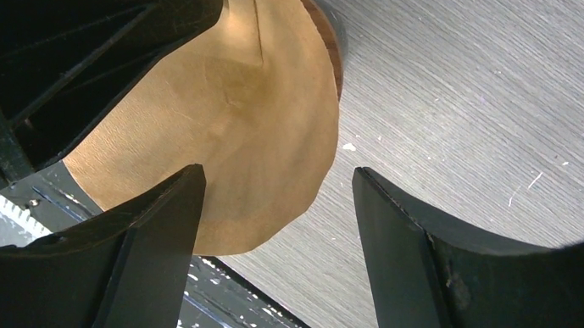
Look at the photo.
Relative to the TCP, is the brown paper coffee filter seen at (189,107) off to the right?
no

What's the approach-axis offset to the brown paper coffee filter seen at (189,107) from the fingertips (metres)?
It's 0.02 metres.

